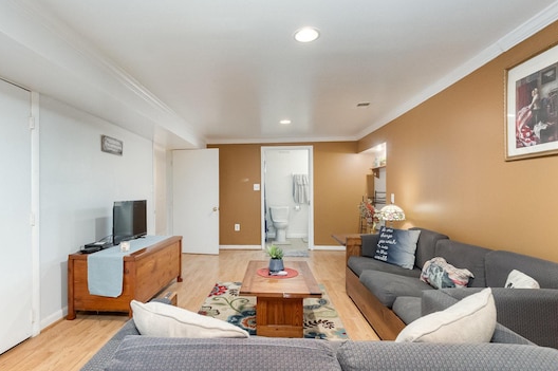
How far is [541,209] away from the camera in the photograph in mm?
2043

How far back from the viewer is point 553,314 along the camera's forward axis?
5.11 feet

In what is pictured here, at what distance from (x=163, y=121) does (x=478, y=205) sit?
11.5 feet

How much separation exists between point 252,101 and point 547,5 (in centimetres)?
259

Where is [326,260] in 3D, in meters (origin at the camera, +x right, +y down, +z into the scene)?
(0.81, 1.32, 5.25)

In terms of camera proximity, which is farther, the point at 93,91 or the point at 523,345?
the point at 93,91

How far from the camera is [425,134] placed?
346cm

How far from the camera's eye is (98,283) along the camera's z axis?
2.62 m

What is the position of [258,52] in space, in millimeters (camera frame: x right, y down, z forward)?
(-169, -1043, 2334)

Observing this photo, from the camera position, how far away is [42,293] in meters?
2.45

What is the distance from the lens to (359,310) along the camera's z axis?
3.01 m

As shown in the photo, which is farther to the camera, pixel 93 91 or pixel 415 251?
pixel 415 251

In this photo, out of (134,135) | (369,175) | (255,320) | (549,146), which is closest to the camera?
(549,146)

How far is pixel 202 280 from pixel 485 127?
3.57 metres

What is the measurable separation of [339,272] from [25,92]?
13.9 feet

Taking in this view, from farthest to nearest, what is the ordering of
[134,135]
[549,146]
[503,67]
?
[134,135] → [503,67] → [549,146]

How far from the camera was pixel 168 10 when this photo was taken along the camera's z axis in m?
1.77

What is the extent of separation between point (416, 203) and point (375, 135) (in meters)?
1.73

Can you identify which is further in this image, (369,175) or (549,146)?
(369,175)

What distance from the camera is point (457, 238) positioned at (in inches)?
115

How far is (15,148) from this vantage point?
2.19 m

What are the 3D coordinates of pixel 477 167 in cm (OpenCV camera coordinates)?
(167, -15, 263)

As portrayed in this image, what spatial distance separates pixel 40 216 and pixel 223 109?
2352mm
